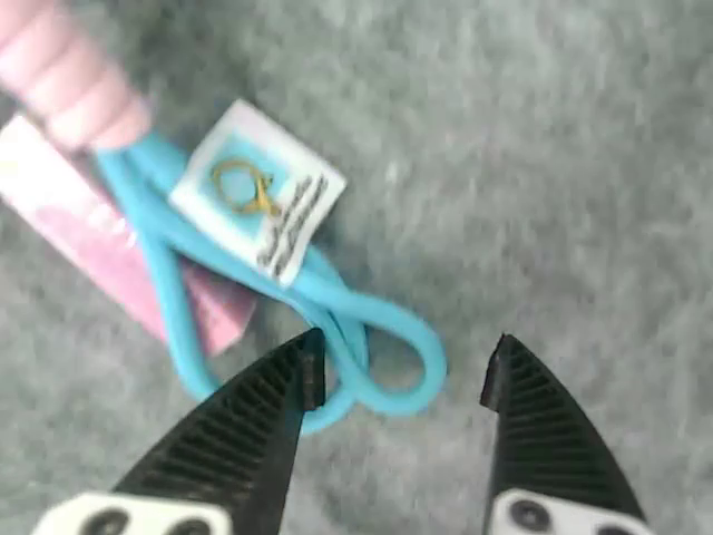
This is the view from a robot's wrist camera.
**Question:** Please identify which of the spot at pixel (466, 507) and the spot at pixel (245, 106) is nearest the camera.
**Answer:** spot at pixel (245, 106)

**Question:** distance from camera to the white tag seen at (259, 200)? Use centimetres. No need to be exact.
**Answer:** 11

**Question:** Depth estimate for the spot at pixel (632, 25), please. Use centimetres. No need to be exact.
**Answer:** 11

**Question:** Camera-to-spot at pixel (664, 269) range? Use centimetres. No need to be exact.
**Answer:** 13

